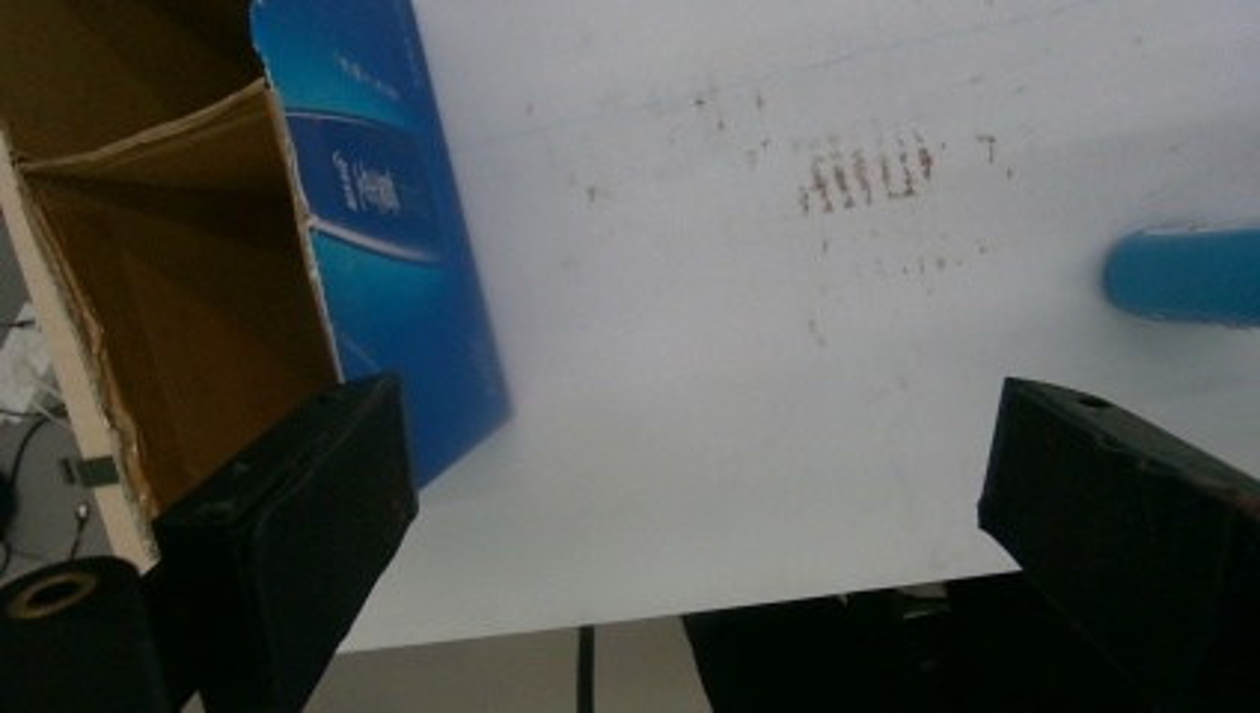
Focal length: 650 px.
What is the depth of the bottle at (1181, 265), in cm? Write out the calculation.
Real span ≈ 3.9 cm
Opposite edges: (1181, 233), (1181, 319)
Apparent span = 319 - 233 = 86 px
Distance = focal length · real span / apparent span = 650 · 3.9 / 86 = 29.5 cm
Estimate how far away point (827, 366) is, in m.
0.368
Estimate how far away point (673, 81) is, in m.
0.351
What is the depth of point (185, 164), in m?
0.258
